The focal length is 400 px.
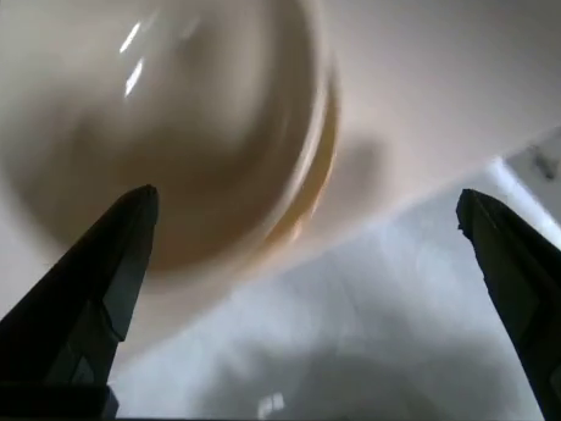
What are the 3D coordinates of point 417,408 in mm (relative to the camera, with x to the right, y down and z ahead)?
(209, 301, 603)

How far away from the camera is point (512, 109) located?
0.189 metres

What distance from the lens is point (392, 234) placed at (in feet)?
1.935

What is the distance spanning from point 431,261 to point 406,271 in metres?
0.037

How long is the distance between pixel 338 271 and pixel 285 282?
0.090 meters

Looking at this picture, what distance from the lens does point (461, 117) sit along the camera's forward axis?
0.197m

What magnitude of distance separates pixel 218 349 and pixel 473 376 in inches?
16.01

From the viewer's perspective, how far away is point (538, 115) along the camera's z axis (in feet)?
0.608

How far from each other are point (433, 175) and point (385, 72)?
59 millimetres

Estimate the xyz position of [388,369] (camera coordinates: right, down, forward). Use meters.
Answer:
(0.165, 0.243, 0.609)

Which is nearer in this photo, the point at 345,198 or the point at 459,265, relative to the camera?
the point at 345,198

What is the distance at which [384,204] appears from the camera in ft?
0.697

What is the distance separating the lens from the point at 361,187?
216 millimetres

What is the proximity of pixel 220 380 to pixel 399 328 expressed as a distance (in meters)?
0.328

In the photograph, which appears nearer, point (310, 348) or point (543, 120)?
point (543, 120)

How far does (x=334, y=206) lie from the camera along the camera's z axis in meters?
0.222

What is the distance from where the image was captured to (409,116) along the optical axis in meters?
0.205

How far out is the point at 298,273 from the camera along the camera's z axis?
64.2 cm

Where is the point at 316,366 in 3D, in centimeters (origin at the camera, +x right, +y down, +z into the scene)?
(5.8, 25.3, 64.5)

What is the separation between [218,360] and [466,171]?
0.611 metres

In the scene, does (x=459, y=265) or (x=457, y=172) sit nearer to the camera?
(x=457, y=172)
